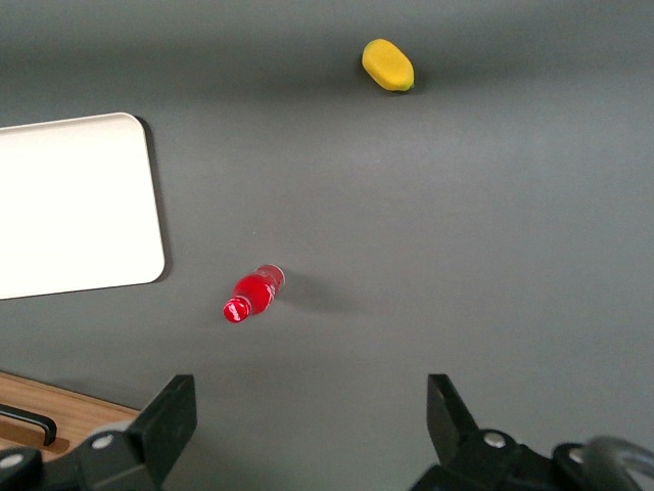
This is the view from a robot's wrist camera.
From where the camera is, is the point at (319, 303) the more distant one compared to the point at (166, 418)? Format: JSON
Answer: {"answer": true}
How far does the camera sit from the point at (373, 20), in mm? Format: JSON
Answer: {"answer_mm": 569}
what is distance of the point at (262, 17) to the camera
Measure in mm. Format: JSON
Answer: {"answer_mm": 575}
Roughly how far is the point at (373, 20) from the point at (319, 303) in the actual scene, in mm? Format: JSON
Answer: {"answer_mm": 413}
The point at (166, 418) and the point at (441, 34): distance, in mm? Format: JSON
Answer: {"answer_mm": 598}
